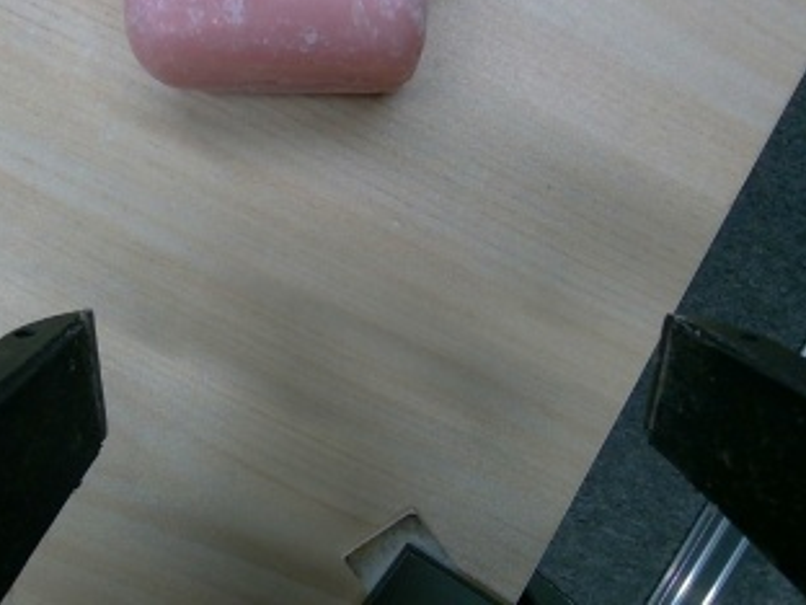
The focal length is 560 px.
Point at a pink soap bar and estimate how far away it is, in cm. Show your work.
Position in the image: (223, 37)
Edge pixels: (130, 38), (422, 38)
Apparent size = 422 − 130 = 292 px
Actual size ≈ 5.2 cm
Depth = focal length × actual size ÷ apparent size = 560 × 5.2 ÷ 292 = 10.0 cm
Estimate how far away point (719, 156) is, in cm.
13.1
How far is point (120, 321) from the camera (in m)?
0.128
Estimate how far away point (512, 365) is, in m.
0.135
